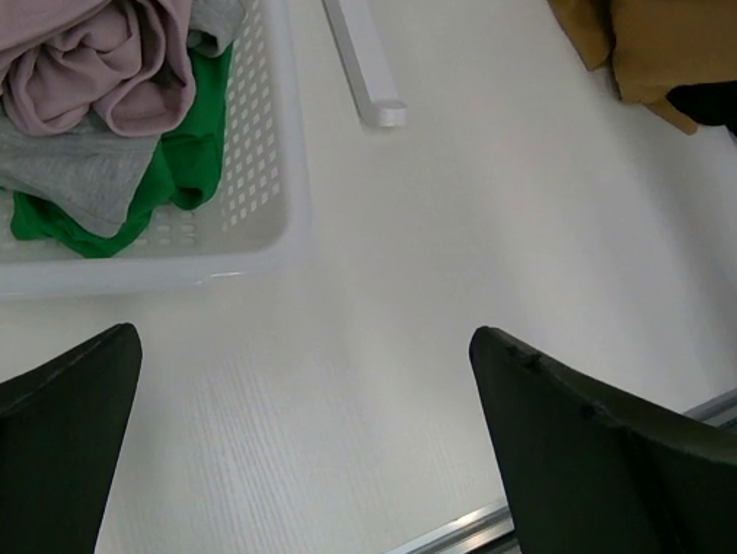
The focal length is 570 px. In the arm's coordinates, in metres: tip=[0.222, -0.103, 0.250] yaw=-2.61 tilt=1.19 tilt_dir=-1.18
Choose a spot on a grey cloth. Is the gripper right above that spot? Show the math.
Grey cloth: pixel (219, 6)
Where the gripper would land: (186, 397)
Error right in the picture ~ -0.014 m (measured parallel to the ground, though from here the point appears right of the landing spot)
Error up in the picture ~ 0.216 m
Picture right, in the arm's axes = (cos(yaw), sin(yaw)) = (cos(-2.61), sin(-2.61)) = (-0.862, -0.507)
Picture up, in the arm's axes = (-sin(yaw), cos(yaw)) = (0.507, -0.862)
Move = error right * picture right + error up * picture up = -0.014 * (-0.862, -0.507) + 0.216 * (0.507, -0.862) = (0.122, -0.179) m
Target = tip + move = (0.222, -0.103) + (0.122, -0.179) = (0.344, -0.282) m
Length of the move = sqrt(0.122**2 + (-0.179)**2) = 0.217 m
Lined up (within 0.02 m)? 0.217 >= 0.02, so no
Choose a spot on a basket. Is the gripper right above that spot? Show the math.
Basket: pixel (251, 228)
Where the gripper would land: (186, 397)
Error right in the picture ~ 0.021 m
Error up in the picture ~ 0.095 m
Picture right, in the arm's axes = (cos(yaw), sin(yaw)) = (cos(-2.61), sin(-2.61)) = (-0.862, -0.507)
Picture up, in the arm's axes = (-sin(yaw), cos(yaw)) = (0.507, -0.862)
Move = error right * picture right + error up * picture up = 0.021 * (-0.862, -0.507) + 0.095 * (0.507, -0.862) = (0.030, -0.093) m
Target = tip + move = (0.222, -0.103) + (0.030, -0.093) = (0.252, -0.196) m
Length of the move = sqrt(0.030**2 + (-0.093)**2) = 0.098 m
Lined up (within 0.02 m)? 0.098 >= 0.02, so no
